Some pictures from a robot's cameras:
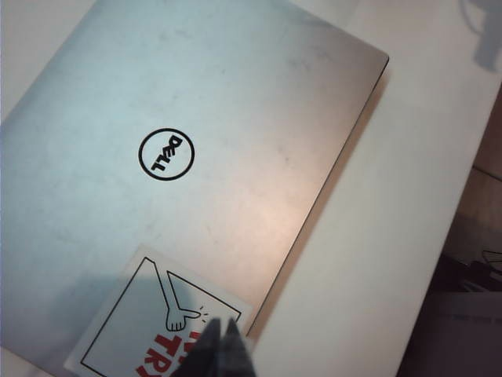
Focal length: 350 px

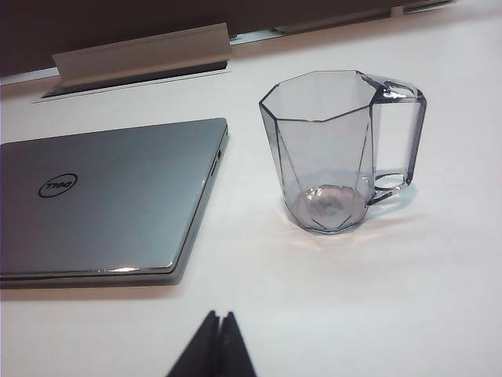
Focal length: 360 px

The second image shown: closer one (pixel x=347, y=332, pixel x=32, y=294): pixel x=347, y=332
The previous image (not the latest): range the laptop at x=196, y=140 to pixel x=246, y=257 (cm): 9
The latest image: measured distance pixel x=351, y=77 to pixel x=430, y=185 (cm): 12
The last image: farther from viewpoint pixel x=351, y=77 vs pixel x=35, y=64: pixel x=35, y=64
